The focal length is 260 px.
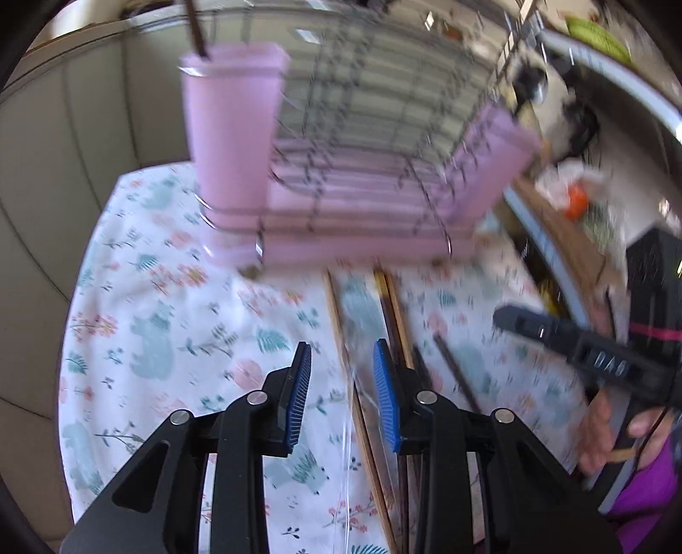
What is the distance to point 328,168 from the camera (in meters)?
0.235

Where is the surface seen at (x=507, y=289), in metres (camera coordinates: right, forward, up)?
(0.198, 0.272, -0.010)

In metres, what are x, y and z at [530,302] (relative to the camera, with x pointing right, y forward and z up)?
(0.230, 0.261, -0.026)

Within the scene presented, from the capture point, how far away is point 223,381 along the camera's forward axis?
0.511 ft

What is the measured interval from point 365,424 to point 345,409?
18mm

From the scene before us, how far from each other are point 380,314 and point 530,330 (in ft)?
0.392

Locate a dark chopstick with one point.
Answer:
(193, 26)

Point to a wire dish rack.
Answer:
(363, 140)

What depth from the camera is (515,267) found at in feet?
0.950

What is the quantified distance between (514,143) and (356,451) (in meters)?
0.250

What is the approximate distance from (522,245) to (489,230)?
24.9cm

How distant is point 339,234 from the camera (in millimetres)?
206

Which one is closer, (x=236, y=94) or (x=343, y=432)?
(x=236, y=94)

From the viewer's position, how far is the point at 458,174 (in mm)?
200

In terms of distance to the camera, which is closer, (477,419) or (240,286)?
(477,419)

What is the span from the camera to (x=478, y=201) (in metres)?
0.208

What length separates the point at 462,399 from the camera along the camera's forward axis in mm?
185

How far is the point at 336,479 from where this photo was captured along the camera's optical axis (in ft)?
0.443

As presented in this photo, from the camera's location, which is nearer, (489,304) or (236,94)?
(236,94)
